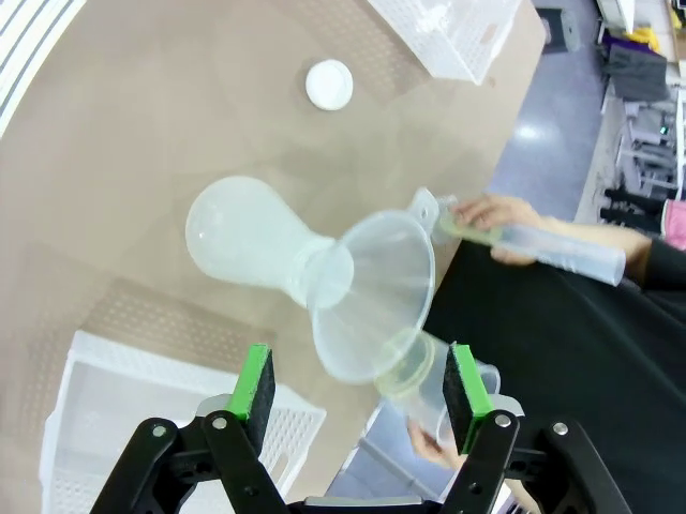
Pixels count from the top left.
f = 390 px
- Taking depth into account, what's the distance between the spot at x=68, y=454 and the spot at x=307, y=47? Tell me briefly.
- Somewhere around 0.512m.
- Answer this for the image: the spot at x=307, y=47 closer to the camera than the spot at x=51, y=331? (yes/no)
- No.
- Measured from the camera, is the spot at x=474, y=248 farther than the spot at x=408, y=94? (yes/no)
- Yes.
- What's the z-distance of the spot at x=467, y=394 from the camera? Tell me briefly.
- Estimated at 0.111m.
